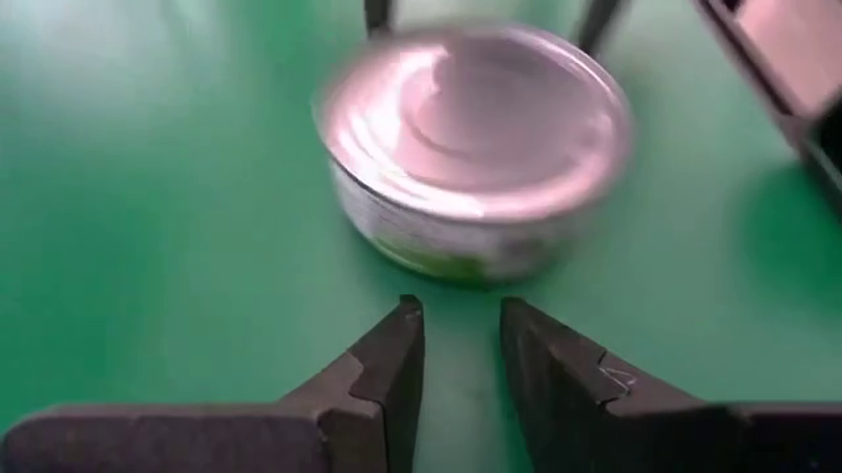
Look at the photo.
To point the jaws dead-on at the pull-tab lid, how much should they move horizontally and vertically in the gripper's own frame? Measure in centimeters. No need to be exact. right 0 / up 5
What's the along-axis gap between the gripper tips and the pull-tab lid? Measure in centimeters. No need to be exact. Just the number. 2
